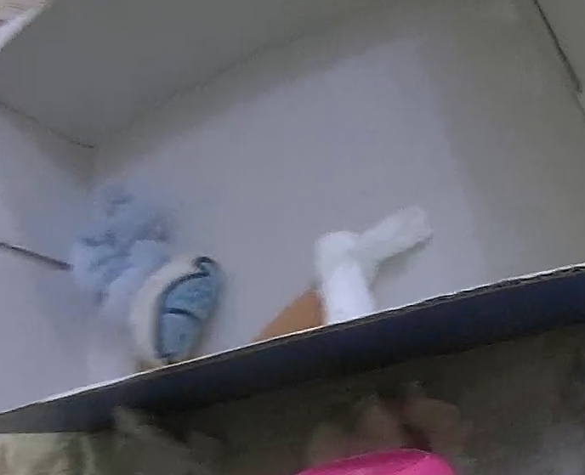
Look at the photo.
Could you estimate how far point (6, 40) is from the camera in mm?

277

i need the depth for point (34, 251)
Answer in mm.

315

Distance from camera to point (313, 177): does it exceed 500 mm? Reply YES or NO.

NO.

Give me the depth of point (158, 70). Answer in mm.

335

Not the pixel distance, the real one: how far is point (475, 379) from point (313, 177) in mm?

136

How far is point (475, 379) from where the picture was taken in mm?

199

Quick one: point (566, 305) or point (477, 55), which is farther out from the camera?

point (477, 55)

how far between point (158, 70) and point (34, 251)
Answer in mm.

142

